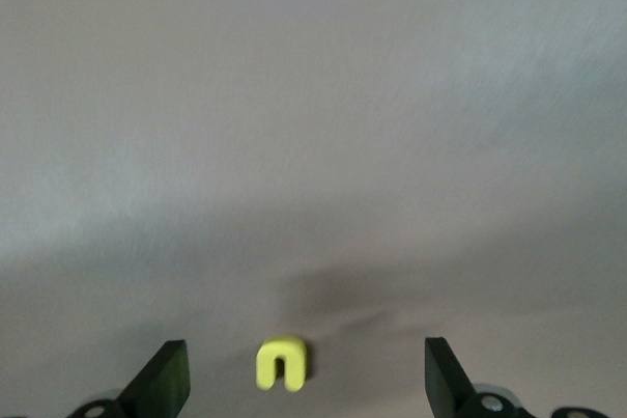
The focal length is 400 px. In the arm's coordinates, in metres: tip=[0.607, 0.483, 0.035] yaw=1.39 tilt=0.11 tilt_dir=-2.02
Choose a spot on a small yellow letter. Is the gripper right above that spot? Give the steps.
Small yellow letter: pixel (288, 347)
Spot straight below the gripper: (319, 313)
Offset right in the picture ≈ -0.014 m
Offset up in the picture ≈ -0.016 m
Picture right, in the arm's axes = (cos(yaw), sin(yaw)) = (cos(1.39), sin(1.39)) = (0.180, 0.984)
Picture up, in the arm's axes = (-sin(yaw), cos(yaw)) = (-0.984, 0.180)
Move = offset right × picture right + offset up × picture up = -0.014 × (0.180, 0.984) + (-0.016) × (-0.984, 0.180) = (0.013, -0.017) m
Target = tip + move = (0.607, 0.483) + (0.013, -0.017) = (0.620, 0.466) m
Length of the move = √(0.013² + (-0.017)²) = 0.021 m
Lined up (within 0.02 m)? 0.021 ≥ 0.02, so no
